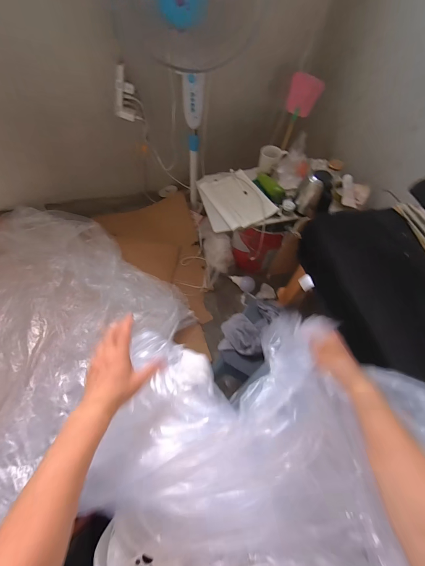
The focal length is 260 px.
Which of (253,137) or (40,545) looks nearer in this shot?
(40,545)

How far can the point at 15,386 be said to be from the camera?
95.4 cm

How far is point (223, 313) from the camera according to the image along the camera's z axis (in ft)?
3.908

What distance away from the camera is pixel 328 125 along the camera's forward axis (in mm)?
1096

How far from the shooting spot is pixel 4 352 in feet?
3.362

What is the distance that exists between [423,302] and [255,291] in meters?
0.771

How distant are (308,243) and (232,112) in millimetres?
1055

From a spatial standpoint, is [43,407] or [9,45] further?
[9,45]

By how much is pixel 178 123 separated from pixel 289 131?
1.482ft

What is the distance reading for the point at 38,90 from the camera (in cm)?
118.3

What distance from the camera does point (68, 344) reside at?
1.040 m

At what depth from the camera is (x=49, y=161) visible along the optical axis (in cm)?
140.5

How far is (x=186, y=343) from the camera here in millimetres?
1100

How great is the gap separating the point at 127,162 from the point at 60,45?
1.689ft

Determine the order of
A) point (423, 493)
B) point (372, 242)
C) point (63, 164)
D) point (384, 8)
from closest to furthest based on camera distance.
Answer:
point (423, 493) → point (372, 242) → point (384, 8) → point (63, 164)

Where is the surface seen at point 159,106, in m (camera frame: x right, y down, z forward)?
(-0.206, -0.692, 1.009)

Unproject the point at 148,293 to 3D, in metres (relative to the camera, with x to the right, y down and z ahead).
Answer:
(-0.293, 0.047, 1.183)

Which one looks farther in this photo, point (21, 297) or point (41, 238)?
point (41, 238)

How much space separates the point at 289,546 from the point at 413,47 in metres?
1.220

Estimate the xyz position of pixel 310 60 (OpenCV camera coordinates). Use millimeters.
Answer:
(402, -909, 1053)

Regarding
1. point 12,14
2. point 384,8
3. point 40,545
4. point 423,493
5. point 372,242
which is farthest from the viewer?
point 12,14

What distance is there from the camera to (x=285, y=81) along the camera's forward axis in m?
1.148

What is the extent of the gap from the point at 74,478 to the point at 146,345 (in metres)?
0.302
